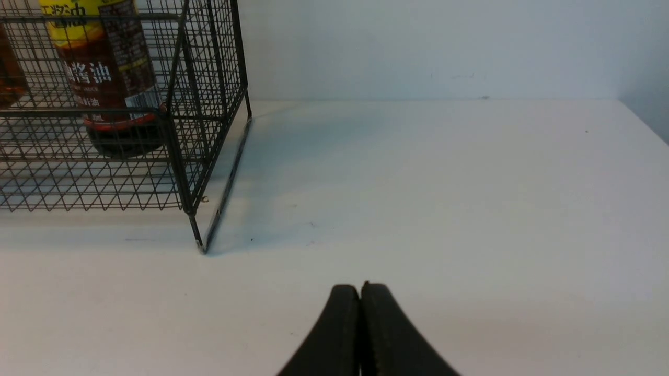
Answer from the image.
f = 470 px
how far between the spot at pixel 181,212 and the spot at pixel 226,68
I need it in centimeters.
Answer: About 15.9 cm
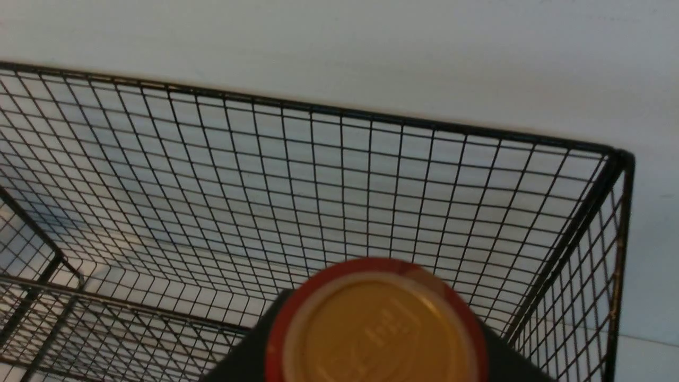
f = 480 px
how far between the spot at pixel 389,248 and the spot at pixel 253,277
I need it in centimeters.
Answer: About 13.9 cm
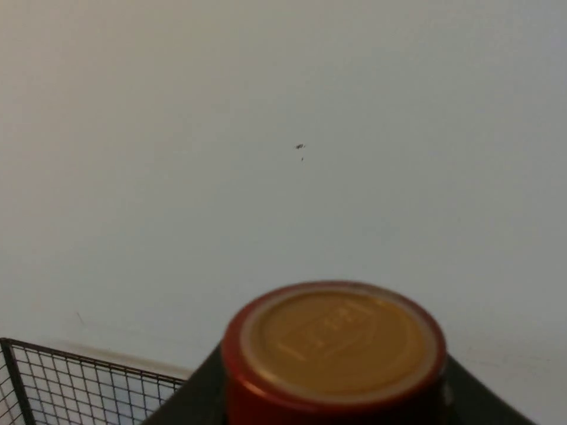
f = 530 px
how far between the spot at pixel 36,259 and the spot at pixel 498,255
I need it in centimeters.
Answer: About 36.8 cm
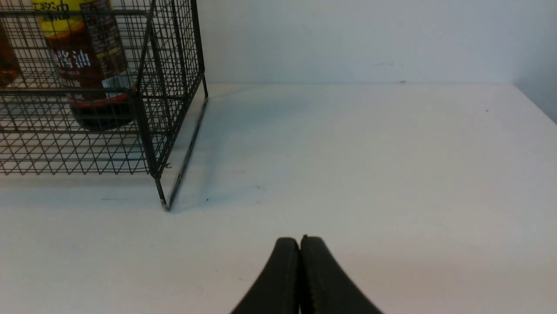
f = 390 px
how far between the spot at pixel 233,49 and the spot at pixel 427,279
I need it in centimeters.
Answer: About 39.7 cm
